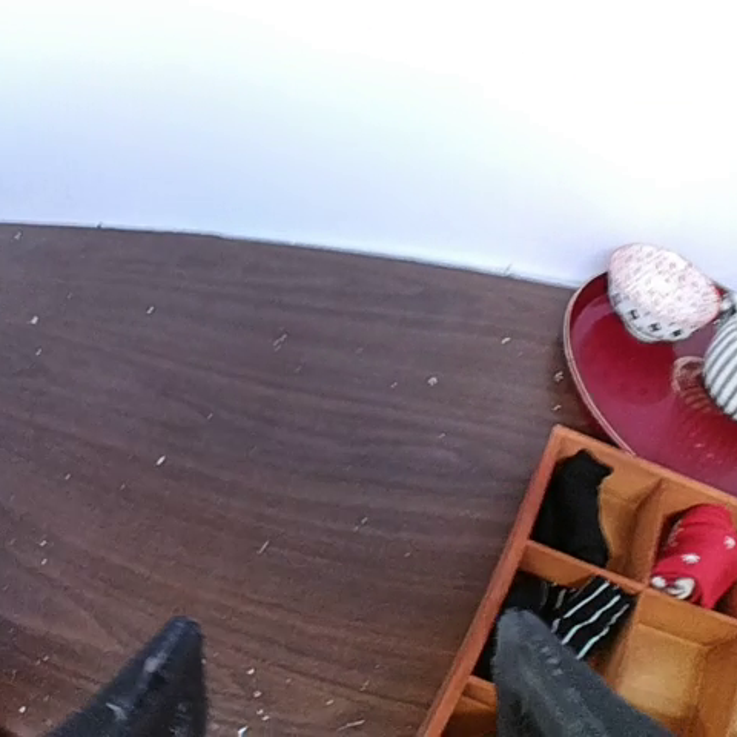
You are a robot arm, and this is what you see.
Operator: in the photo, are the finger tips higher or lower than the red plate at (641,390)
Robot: lower
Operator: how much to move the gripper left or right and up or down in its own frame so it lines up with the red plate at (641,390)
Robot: right 10.4 in and down 3.9 in
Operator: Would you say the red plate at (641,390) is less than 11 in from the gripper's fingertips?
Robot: nope
